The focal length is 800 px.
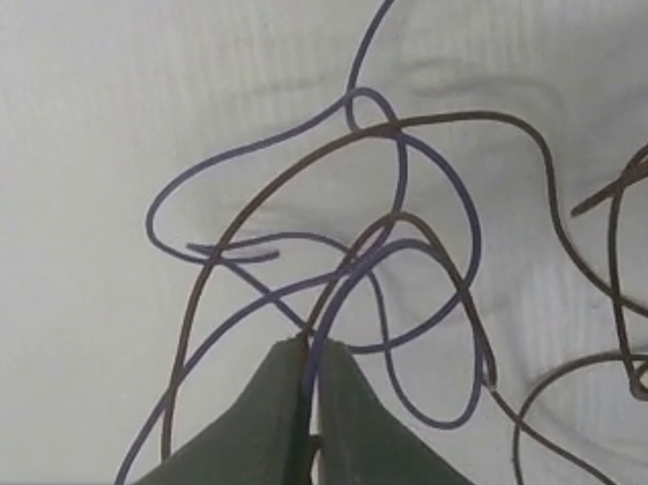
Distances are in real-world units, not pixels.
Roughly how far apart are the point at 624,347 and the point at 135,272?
0.524 ft

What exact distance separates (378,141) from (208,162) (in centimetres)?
5.8

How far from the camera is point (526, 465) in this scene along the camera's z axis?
23.8cm

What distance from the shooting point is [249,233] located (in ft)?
0.832

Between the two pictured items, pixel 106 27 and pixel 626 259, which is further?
pixel 106 27

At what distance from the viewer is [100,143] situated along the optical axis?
0.886 feet

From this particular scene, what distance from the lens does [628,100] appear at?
20.2 centimetres

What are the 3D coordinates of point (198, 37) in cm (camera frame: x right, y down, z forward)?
(-3.8, -6.3, 24.8)

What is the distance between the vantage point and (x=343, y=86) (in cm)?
23.1

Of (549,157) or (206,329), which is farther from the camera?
(206,329)

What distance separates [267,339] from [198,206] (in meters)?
0.048

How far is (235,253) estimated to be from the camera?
0.845ft

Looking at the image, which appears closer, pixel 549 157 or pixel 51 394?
pixel 549 157

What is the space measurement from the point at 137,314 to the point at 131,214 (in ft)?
0.118

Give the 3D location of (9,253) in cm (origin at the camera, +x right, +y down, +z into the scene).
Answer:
(-11.6, 0.4, 29.7)

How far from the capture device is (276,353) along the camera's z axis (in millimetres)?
137

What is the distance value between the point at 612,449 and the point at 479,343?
0.156 feet

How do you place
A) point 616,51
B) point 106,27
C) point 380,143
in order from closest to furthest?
1. point 616,51
2. point 380,143
3. point 106,27

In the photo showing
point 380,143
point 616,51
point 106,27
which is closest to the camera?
point 616,51

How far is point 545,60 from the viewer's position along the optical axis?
0.682 ft

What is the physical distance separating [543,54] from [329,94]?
0.060 meters

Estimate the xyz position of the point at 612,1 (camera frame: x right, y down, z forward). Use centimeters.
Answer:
(7.2, -6.0, 20.0)

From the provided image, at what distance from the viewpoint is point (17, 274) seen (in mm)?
297
